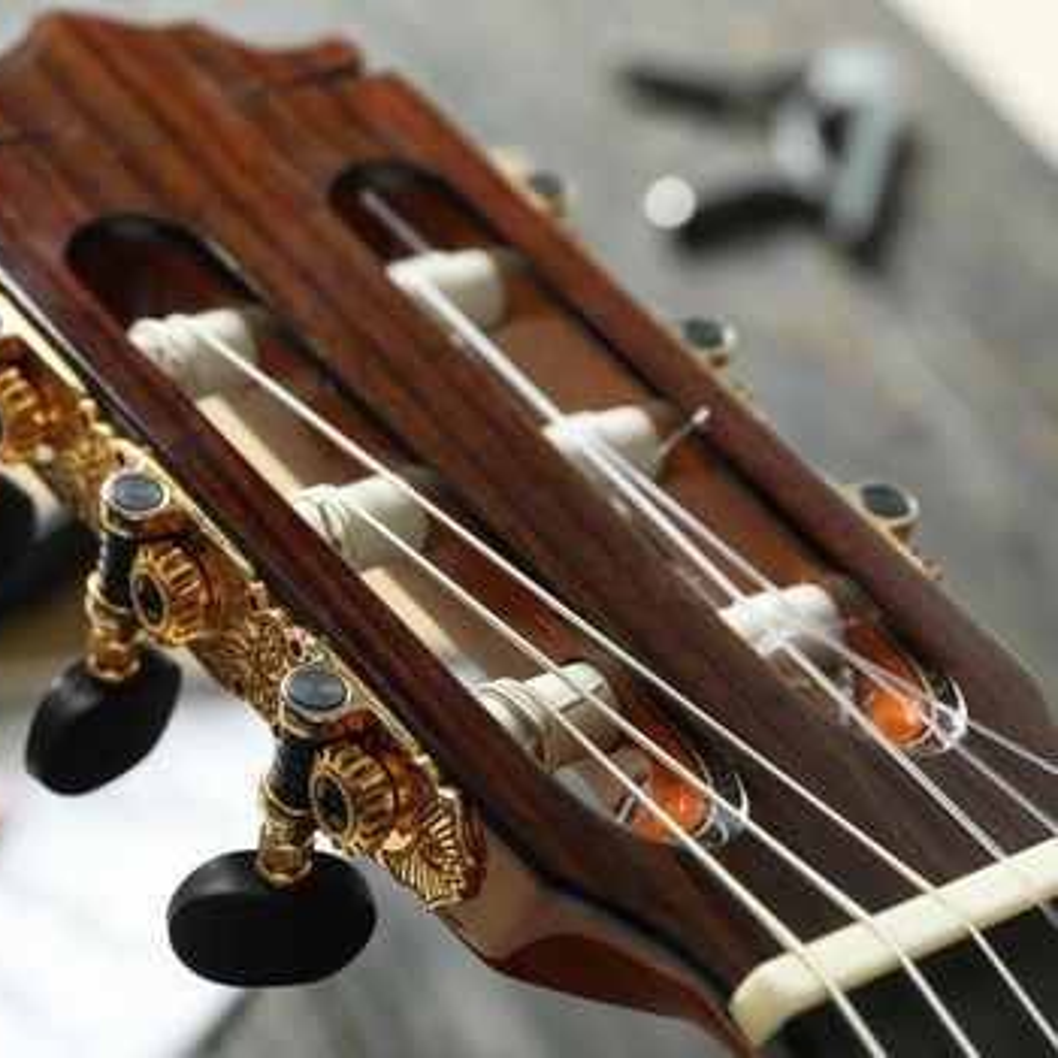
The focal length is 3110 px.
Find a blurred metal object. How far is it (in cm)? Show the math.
Pixel: (799, 128)
Endpoints: (618, 71), (899, 161)
Span in pixels = √((899 − 618)² + (161 − 71)²) = 295 px
Physical span ≈ 8.0 cm
Depth = focal length × physical span / span in pixels = 3110 × 8.0 / 295 = 84.3 cm
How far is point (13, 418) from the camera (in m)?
0.469
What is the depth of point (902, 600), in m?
0.479
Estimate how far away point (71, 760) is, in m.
0.472
